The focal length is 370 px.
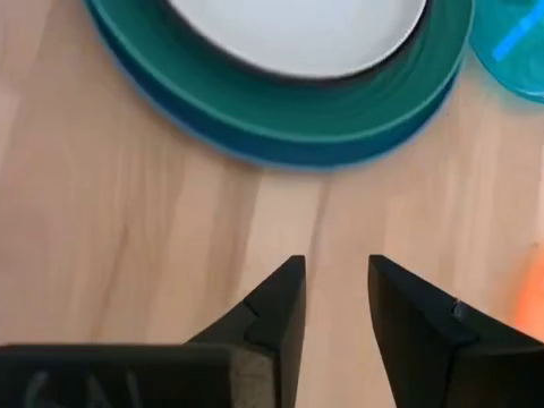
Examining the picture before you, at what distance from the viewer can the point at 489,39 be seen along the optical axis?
292 mm

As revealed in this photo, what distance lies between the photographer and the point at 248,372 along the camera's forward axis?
40 mm

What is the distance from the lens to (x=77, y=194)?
21.6 centimetres

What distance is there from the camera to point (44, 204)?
0.211 metres

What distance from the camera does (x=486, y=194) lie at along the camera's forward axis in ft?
0.926

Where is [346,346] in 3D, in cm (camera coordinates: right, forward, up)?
(5.1, 24.3, -9.6)

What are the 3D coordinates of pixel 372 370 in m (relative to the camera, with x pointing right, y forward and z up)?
(0.069, 0.245, -0.114)

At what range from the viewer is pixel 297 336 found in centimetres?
8.0

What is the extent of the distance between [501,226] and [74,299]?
12.12 inches

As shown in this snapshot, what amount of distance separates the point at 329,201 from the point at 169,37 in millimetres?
139

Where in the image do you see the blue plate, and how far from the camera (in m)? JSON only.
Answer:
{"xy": [274, 144], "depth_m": 0.217}

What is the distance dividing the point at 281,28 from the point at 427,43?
10.3 cm

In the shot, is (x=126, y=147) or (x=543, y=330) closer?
(x=126, y=147)

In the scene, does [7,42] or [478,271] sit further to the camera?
[478,271]

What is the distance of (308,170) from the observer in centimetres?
24.9

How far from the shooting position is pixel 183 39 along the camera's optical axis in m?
0.205

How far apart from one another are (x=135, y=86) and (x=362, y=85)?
0.136 m

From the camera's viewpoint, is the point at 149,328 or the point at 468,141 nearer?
the point at 149,328
